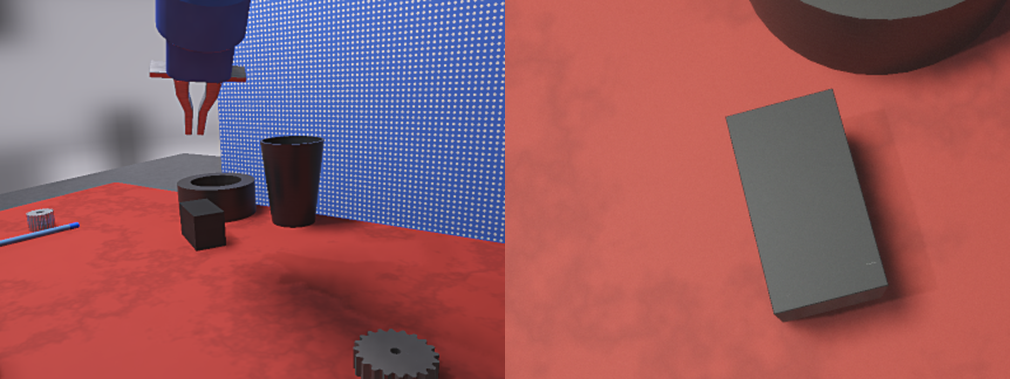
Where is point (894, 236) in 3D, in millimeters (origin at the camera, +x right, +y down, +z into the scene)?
(52, 17, 277)

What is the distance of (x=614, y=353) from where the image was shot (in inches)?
10.92

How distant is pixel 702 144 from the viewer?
0.962 feet

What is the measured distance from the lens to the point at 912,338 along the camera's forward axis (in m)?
0.267

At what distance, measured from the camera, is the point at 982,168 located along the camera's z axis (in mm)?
279

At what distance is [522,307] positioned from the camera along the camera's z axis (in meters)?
0.286

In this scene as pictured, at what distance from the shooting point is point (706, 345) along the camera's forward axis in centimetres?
27.5

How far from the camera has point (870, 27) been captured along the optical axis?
9.95 inches

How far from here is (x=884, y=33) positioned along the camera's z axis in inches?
10.10

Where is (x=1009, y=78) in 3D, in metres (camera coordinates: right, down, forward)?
(0.098, -0.043, 0.287)

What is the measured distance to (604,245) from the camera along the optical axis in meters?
0.288

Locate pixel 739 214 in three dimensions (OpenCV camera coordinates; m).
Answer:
(-0.007, 0.010, 0.285)
